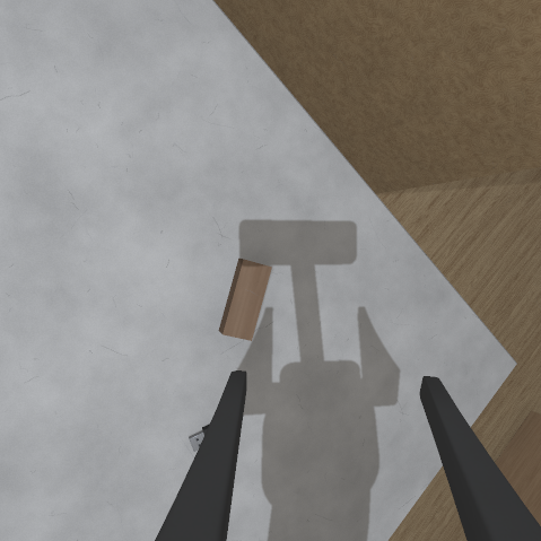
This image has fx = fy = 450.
Quick one: fingertip distance to the block, in mm? Reply in plain English.
From the fingertips, the distance to the block comes to 203 mm.
which way to nudge the arm for the spot at pixel (233, 340), left or right
Reply in plain English.
Compared with the jaws, the spot at pixel (233, 340) is off to the left.
In 3D, how far are the fingertips from the spot at pixel (470, 314), in mm? Reply in plain English.
Distance from the claw tips to the spot at pixel (470, 314) is estimated at 337 mm.
